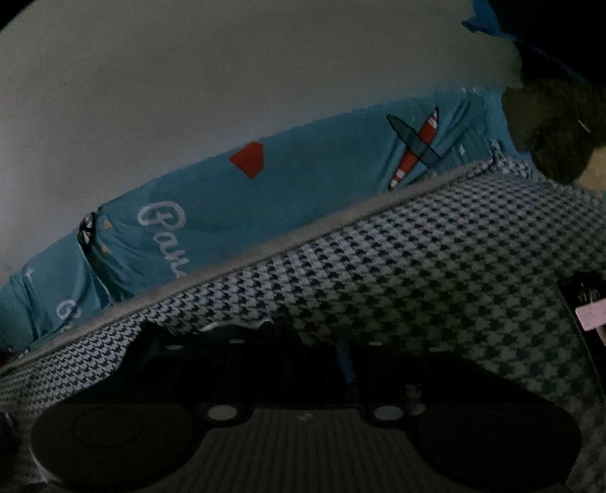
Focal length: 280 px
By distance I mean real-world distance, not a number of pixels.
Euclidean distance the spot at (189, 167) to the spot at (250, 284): 22.9 cm
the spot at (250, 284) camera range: 40.0 cm
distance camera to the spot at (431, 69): 52.3 cm
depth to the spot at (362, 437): 4.9 cm
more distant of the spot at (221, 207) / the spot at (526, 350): the spot at (221, 207)
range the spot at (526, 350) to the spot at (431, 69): 64.9 cm
